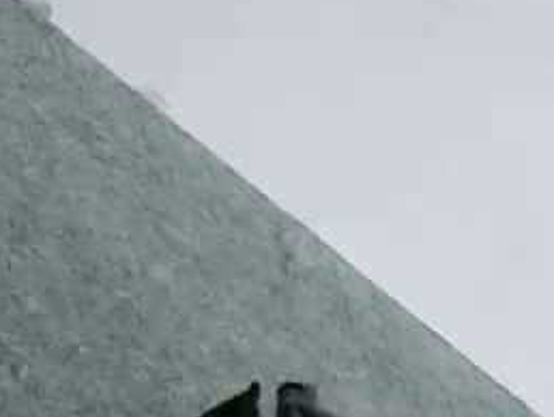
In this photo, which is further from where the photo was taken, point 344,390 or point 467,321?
point 467,321

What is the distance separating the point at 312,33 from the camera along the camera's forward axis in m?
0.435

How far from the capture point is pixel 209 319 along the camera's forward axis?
1.196 feet

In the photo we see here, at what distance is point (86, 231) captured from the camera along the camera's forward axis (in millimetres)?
347

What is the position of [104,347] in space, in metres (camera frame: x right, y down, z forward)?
(-0.055, 0.044, 0.310)

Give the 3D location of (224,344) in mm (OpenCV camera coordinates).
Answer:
(-20, 51, 360)

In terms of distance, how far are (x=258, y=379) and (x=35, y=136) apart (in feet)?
0.400

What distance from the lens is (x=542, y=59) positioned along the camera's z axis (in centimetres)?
43.5

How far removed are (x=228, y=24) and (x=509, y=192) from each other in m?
0.157

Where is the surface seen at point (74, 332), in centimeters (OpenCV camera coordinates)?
(-6.4, 3.9, 30.5)

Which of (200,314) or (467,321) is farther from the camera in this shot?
(467,321)

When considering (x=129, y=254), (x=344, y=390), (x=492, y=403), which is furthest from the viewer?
(x=492, y=403)

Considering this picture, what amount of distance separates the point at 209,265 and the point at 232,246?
2.6cm

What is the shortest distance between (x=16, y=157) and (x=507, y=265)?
25.9cm

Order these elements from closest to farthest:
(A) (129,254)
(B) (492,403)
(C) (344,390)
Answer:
(A) (129,254), (C) (344,390), (B) (492,403)

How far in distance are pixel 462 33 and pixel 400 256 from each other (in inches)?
4.70

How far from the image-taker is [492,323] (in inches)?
20.08

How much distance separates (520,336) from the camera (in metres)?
0.514

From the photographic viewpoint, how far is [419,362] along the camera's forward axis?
1.553 feet

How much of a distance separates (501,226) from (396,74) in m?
0.098

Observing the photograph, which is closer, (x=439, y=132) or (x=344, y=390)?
(x=344, y=390)

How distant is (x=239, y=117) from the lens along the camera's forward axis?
0.456 meters

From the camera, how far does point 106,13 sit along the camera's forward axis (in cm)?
43.4
